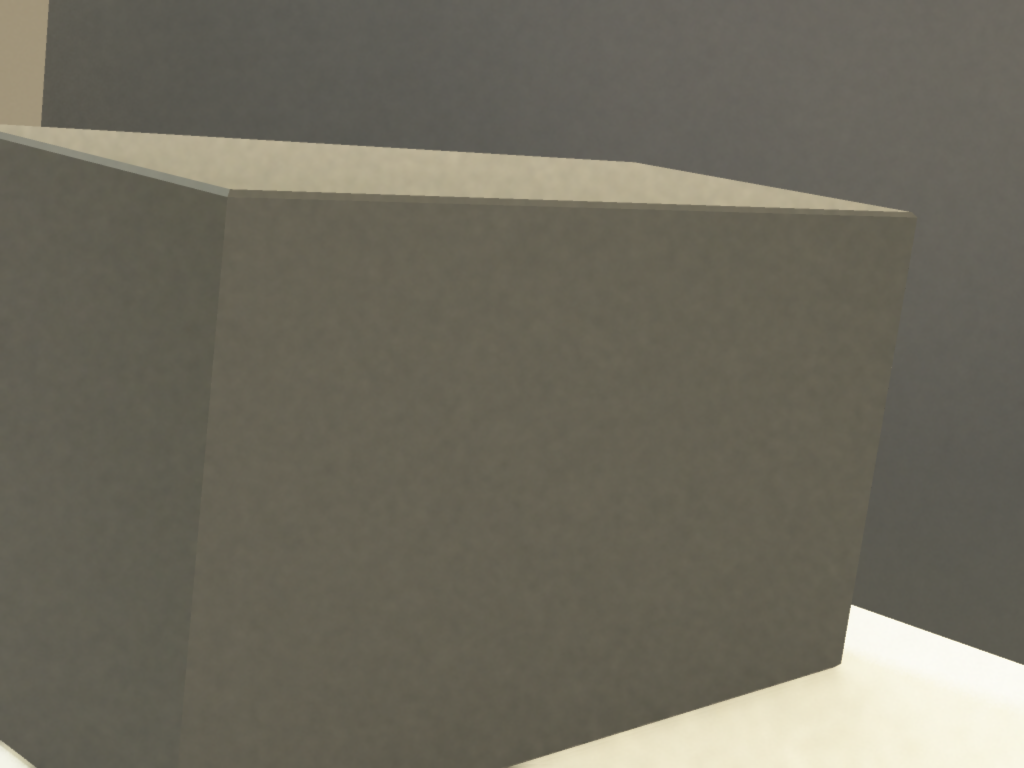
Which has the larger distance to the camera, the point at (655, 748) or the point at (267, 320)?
The point at (655, 748).
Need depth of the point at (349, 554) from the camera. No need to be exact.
Roughly 212 mm.
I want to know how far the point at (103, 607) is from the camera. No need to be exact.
Roughly 210 mm.
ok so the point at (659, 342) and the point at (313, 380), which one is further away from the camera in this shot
The point at (659, 342).
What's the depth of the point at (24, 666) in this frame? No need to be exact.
Roughly 226 mm.
